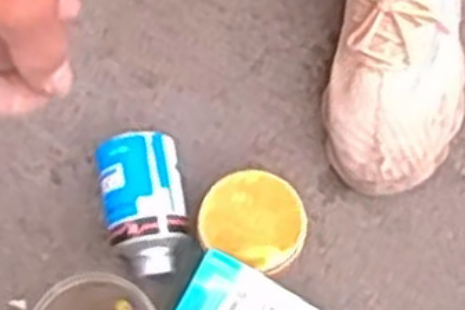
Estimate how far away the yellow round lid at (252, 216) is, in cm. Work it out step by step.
Edges: (203, 197), (305, 241)
Real span ≈ 8.7 cm
Apparent span = √((305 - 203)² + (241 - 197)²) = 111 px
Focal length ≈ 1030 px
Depth = focal length × real span / apparent span = 1030 × 8.7 / 111 = 80.7 cm
